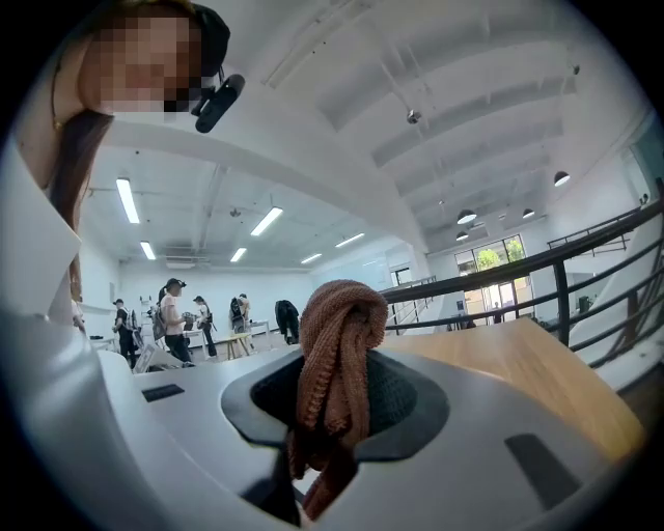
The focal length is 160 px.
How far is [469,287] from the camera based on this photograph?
2.391ft

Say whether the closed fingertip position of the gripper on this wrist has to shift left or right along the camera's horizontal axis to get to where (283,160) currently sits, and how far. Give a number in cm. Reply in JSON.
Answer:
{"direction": "left", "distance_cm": 45.6}

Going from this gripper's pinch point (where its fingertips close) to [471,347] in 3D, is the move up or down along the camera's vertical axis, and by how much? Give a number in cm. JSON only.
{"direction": "down", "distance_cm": 28.0}

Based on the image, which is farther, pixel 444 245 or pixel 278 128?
pixel 444 245

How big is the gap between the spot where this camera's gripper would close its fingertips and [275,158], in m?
1.549

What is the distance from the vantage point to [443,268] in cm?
682.9

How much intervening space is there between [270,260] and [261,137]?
22.713 ft

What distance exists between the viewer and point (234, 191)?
3.355 m

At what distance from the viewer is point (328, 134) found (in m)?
2.034

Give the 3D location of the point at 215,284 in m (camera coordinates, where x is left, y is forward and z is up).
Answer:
(5.350, 6.035, -0.783)

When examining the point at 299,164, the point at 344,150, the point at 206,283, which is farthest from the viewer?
the point at 206,283

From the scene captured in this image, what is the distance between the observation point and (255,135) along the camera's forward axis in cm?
104.1

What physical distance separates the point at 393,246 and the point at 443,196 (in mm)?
2731

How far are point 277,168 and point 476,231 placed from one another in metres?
8.517

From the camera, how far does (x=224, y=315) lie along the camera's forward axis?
5.988 meters

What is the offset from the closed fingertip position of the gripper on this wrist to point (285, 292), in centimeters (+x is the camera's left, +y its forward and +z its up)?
(252.9, 780.7, -129.1)

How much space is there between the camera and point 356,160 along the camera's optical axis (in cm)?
261.7

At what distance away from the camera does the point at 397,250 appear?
6.351 metres

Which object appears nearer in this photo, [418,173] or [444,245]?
[418,173]

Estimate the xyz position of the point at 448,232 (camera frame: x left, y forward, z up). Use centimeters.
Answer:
(-549.2, 649.1, 166.0)

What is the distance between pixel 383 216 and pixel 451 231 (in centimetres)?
581.3

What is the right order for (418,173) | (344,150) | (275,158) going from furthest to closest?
(418,173), (344,150), (275,158)

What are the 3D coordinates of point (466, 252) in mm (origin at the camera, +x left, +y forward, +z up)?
(-6260, 6153, 702)

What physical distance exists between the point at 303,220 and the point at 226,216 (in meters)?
2.561

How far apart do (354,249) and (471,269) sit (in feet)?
18.816

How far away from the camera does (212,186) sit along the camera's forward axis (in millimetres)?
2747

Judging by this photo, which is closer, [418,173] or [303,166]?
[303,166]
